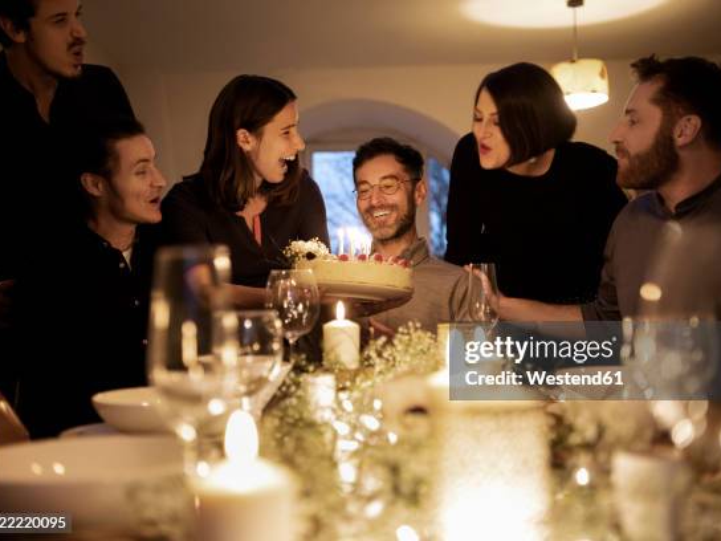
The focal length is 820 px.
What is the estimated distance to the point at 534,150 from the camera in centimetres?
270

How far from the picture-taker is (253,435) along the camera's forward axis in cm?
57

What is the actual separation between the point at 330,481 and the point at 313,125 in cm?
677

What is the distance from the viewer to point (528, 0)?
5.00 meters

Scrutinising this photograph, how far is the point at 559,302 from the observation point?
8.80 feet

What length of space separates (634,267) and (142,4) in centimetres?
389

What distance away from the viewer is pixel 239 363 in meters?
0.75

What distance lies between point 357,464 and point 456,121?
6.10 metres

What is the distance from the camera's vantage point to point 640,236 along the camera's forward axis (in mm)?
2179

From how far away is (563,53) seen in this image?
614 centimetres

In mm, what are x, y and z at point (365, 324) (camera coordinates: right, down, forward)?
(14, 161, 2453)

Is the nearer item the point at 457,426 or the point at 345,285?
the point at 457,426

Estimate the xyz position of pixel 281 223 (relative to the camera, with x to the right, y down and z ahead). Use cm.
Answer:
(-26, -15, 268)

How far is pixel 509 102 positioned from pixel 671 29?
3.60 m

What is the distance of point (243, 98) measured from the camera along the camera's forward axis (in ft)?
8.42

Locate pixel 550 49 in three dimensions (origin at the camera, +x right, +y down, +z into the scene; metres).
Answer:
(1.41, -1.63, 6.02)

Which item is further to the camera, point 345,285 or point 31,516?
point 345,285

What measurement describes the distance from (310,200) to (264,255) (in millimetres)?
293

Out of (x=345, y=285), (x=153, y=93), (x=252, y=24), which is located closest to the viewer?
(x=345, y=285)

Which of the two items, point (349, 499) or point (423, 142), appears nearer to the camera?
point (349, 499)

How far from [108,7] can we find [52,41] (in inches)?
113

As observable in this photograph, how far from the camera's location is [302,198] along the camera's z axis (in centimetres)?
273

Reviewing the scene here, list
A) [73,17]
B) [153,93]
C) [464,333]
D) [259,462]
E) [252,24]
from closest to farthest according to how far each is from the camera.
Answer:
[259,462] → [464,333] → [73,17] → [252,24] → [153,93]
